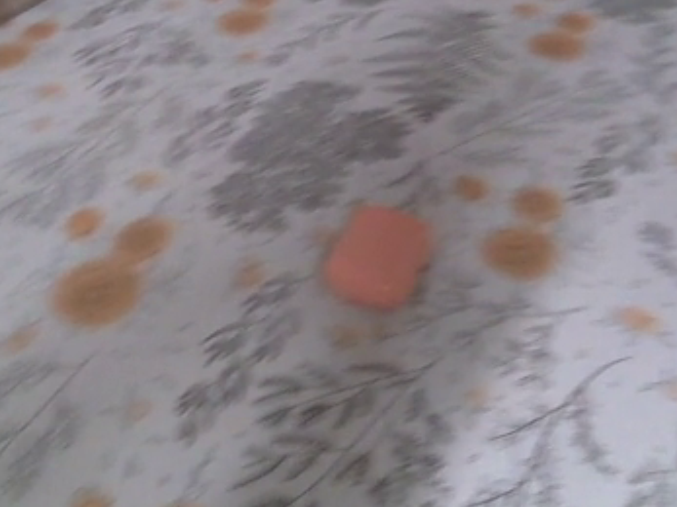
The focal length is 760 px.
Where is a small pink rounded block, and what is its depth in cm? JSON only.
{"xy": [379, 258], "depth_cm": 37.7}
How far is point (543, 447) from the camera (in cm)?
31.7
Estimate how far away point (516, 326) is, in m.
0.366
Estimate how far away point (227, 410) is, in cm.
33.6
